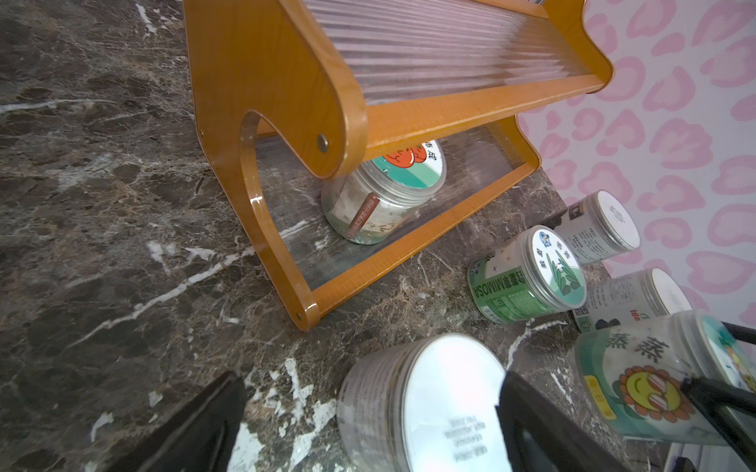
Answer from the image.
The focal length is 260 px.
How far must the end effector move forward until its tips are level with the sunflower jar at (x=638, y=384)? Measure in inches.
2.8in

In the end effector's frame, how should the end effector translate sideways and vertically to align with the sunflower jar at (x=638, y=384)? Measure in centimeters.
20.8cm to the right and 10.1cm down

